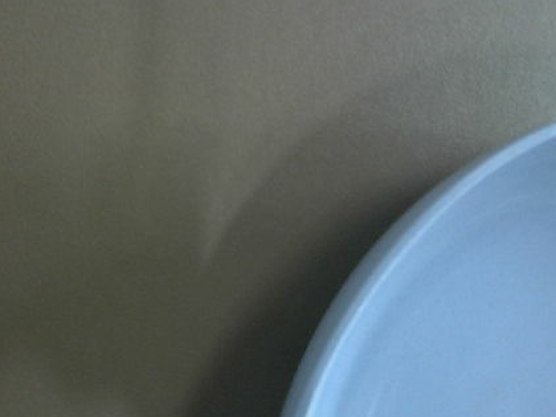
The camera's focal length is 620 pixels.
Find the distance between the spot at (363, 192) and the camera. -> Roughly 6.4 in.
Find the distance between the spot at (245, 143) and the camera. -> Roughly 5.8 in.
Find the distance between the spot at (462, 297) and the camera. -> Roughly 7.2 in.
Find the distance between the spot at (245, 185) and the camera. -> Roughly 5.9 in.
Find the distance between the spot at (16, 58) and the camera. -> Roughly 4.8 in.
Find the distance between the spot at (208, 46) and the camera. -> Roughly 5.5 in.
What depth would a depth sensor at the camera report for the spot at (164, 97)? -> Roughly 5.4 in.
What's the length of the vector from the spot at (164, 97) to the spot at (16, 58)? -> Roughly 1.3 in.
